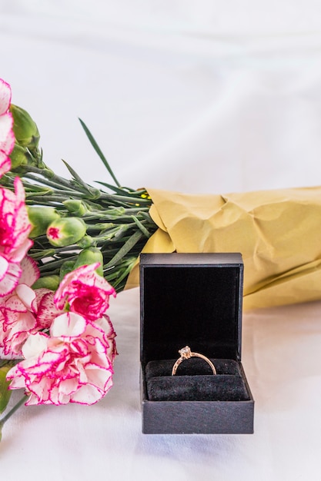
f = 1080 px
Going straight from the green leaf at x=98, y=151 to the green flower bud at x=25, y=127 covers 0.11 m.
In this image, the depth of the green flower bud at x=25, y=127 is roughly 0.52 m.
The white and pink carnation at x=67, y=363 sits 0.51 m from the camera.
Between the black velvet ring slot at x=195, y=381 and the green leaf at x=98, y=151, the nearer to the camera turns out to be the black velvet ring slot.
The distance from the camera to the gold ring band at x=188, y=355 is 0.56 m.
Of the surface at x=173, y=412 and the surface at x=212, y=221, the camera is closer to the surface at x=173, y=412.
